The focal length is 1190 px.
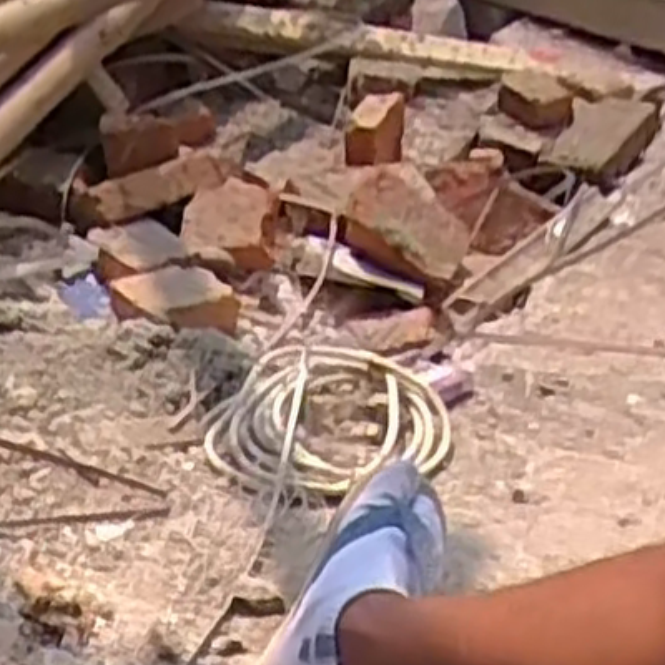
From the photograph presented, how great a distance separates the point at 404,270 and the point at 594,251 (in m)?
0.249

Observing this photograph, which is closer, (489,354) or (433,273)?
(489,354)

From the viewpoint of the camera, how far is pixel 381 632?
762 mm

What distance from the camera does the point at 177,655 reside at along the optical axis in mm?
887

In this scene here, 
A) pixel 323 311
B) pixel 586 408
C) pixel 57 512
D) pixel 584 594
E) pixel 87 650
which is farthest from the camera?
pixel 323 311

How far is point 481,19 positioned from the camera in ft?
7.478

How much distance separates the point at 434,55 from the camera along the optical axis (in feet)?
6.640

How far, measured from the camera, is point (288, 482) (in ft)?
3.475

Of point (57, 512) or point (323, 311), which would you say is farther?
point (323, 311)

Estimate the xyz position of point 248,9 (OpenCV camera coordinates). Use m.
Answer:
(-0.135, -0.519, 1.955)

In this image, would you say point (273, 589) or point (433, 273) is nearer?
point (273, 589)

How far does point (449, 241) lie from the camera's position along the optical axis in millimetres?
1539

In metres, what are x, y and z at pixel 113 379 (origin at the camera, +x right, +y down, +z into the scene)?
(-0.225, 0.049, 1.222)

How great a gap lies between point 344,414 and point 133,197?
0.460 meters

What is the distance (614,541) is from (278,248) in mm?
667

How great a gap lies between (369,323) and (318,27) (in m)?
0.726

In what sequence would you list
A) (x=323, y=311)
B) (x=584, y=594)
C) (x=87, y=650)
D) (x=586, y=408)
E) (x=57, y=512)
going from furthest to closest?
(x=323, y=311) > (x=586, y=408) > (x=57, y=512) > (x=87, y=650) > (x=584, y=594)

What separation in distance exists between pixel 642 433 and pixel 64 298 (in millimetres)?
667

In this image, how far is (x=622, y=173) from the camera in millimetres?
1763

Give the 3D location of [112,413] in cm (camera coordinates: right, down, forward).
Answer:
(-21.8, 8.0, 117.3)

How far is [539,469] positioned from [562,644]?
51.1 cm

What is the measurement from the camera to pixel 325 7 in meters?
2.030

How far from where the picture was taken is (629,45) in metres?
2.248
